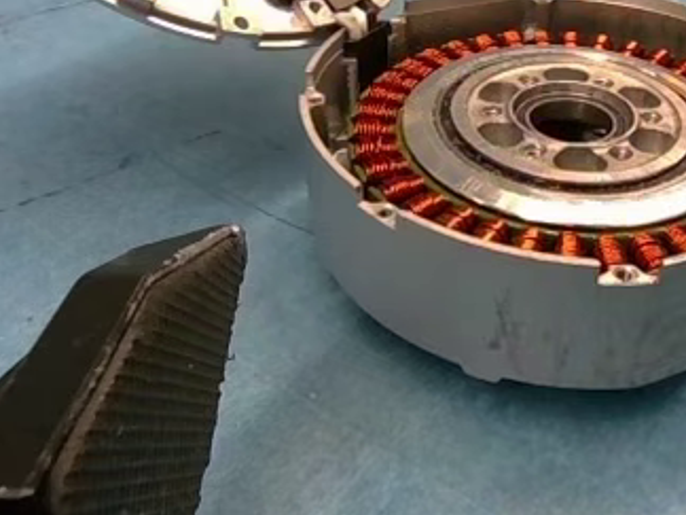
Query: Tell me which of point column 344, row 482 and point column 449, row 94 sits nearer to the lens.
Result: point column 344, row 482
Query: Please give distance of point column 449, row 94 from point column 297, row 482. Measure in inches.
Result: 2.8
Query: Checking: how far is point column 638, row 384 from point column 238, row 236? Measure in inches.
Result: 2.4
Query: Depth estimate for point column 638, row 384, please. Measure in inches.
Result: 4.8
Query: Distance from camera to point column 426, row 56: does it exceed 3.7 inches? (Y/N)
Result: Y
Query: Tell me how far into the scene point column 396, row 293 sits, measured from the camera. Measure in inches.
Result: 4.9
